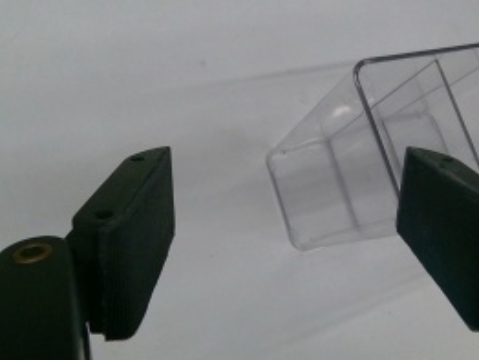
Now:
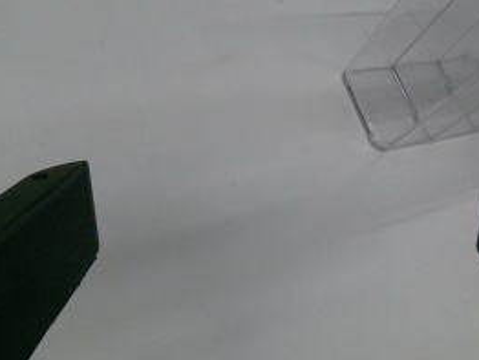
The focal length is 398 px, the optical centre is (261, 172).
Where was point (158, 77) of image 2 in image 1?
[43, 182]
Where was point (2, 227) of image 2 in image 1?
on the gripper
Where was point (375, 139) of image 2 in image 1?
[295, 237]
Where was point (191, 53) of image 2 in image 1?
[85, 146]
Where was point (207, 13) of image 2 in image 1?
[109, 90]
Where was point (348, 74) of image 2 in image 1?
[272, 156]
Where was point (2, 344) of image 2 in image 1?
on the gripper
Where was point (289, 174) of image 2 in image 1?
[192, 289]
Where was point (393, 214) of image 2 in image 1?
[309, 325]
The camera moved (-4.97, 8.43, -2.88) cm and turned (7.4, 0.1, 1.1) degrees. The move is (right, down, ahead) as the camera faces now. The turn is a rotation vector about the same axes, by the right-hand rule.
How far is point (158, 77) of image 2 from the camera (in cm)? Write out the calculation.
Same point in image 1: (43, 182)
Lens distortion: small
With the camera's turn undone = (43, 182) rotated by (-7.4, -0.1, -1.1) degrees = (40, 238)
Disparity in y = 238 - 77 = 161 px
Pixels from centre = 238 - 172 = 66 px
Depth = (focal length * move down - pixels from centre * move ahead) / disparity = (398 * 8.43 - 66 * (-2.88)) / 161 = (3355.14 - (-190.08)) / 161 = 3545.22 / 161 = 22.0 cm
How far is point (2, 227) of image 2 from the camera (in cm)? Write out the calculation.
Same point in image 1: it moves with the camera, so can't triangulate
Depth: about 6.4 cm
